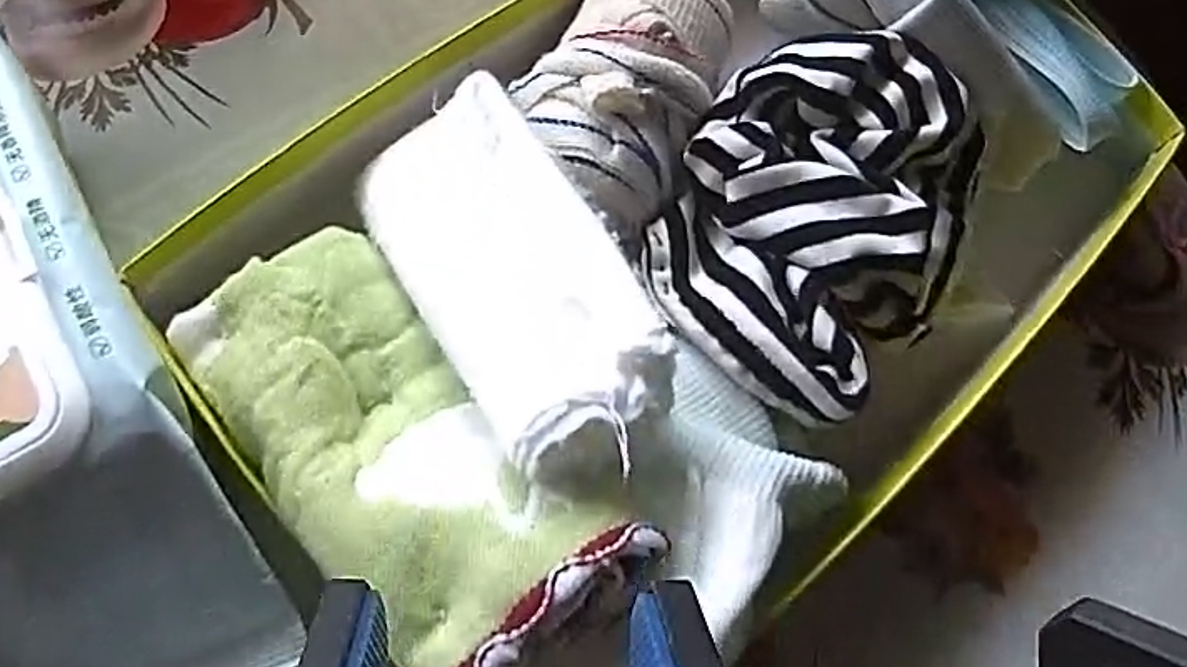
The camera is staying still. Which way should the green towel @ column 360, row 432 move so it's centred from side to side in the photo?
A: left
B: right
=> B: right
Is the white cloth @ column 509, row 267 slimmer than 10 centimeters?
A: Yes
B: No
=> A: Yes
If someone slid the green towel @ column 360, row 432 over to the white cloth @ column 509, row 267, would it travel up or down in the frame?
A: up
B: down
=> A: up
